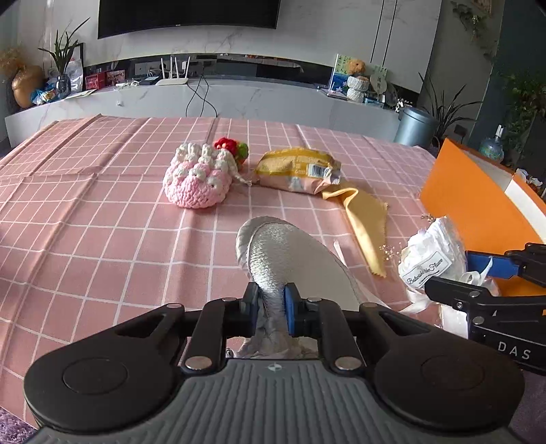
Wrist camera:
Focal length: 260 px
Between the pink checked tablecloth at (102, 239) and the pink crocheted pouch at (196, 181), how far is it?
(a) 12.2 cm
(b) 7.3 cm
a
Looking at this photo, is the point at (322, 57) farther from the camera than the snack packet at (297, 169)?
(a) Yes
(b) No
a
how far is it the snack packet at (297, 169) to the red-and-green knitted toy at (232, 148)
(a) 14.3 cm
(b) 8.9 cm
b
